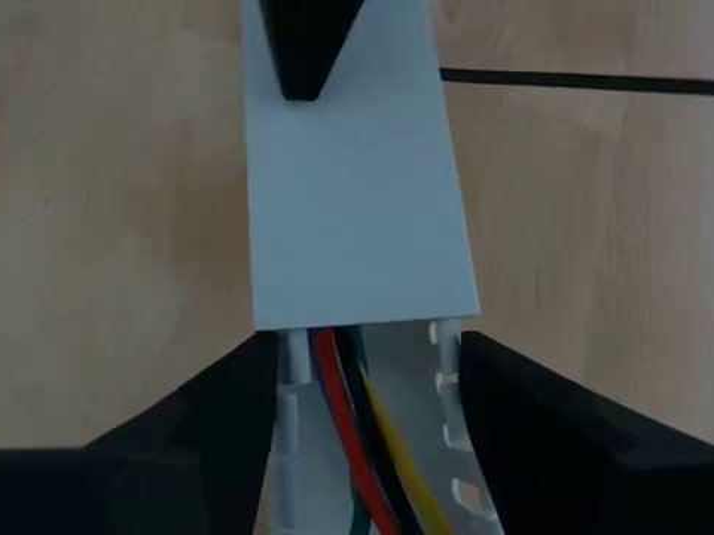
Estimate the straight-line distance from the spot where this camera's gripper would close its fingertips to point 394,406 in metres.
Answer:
0.039

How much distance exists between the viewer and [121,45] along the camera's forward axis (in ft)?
0.597

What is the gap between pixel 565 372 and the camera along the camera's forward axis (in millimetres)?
168

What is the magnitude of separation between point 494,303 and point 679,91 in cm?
13.6

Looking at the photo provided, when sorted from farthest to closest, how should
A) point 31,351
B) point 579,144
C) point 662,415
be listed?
point 579,144 → point 662,415 → point 31,351

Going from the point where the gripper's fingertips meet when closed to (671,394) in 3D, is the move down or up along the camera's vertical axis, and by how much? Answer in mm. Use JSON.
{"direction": "down", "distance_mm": 24}

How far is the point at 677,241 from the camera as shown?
0.192 metres

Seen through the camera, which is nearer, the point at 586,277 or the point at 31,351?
the point at 31,351

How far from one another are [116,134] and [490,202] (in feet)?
0.462

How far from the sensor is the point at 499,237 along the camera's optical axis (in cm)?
18.1

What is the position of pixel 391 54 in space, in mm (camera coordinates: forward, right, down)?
(125, 9, -55)

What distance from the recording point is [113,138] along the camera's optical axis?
170mm

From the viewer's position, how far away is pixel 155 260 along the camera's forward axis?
0.158 m

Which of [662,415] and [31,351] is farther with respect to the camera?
[662,415]

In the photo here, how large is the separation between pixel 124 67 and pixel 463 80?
5.35 inches

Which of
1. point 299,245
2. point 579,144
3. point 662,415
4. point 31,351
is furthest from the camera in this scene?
point 579,144

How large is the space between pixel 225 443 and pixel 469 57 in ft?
0.630

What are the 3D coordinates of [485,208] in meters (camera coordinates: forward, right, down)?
(0.184, 0.047, -0.022)

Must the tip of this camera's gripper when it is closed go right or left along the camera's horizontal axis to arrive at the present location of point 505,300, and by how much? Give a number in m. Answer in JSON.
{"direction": "right", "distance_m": 0.049}

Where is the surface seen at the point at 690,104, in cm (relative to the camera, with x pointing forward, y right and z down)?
(21.7, 14.3, -7.0)

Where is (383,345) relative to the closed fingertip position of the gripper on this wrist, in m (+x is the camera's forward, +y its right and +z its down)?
(0.037, 0.005, 0.005)

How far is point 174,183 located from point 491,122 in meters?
0.126

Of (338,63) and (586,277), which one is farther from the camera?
(586,277)

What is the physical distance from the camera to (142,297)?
15.3 centimetres

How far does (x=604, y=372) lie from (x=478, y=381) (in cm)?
10.0

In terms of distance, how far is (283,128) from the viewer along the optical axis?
11.7 cm

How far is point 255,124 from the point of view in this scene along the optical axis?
0.117 metres
